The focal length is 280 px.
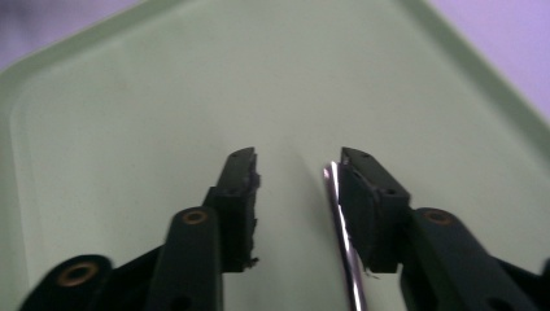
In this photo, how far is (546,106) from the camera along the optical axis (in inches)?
5.64

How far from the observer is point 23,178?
0.552ft

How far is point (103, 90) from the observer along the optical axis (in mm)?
183

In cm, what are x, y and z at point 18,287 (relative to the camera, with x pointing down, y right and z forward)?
(6.7, -13.0, 14.3)

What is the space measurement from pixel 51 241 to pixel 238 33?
0.164 metres

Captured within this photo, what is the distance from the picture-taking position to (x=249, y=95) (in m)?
0.168

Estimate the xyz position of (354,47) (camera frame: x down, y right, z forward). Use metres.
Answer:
(-0.064, 0.048, 0.168)

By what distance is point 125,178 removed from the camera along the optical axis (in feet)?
0.528

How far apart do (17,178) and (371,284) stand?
0.208m

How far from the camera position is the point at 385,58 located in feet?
0.534

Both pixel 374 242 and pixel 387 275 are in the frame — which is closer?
pixel 374 242

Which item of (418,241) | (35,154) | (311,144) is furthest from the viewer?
(35,154)

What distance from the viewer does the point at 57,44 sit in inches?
7.45

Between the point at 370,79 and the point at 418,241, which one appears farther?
the point at 370,79

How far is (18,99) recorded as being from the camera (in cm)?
18.9

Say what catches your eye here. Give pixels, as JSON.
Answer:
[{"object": "thin shiny metal handle", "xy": [340, 220]}]

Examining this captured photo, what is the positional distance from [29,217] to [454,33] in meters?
0.258

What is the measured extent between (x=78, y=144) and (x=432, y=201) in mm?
202
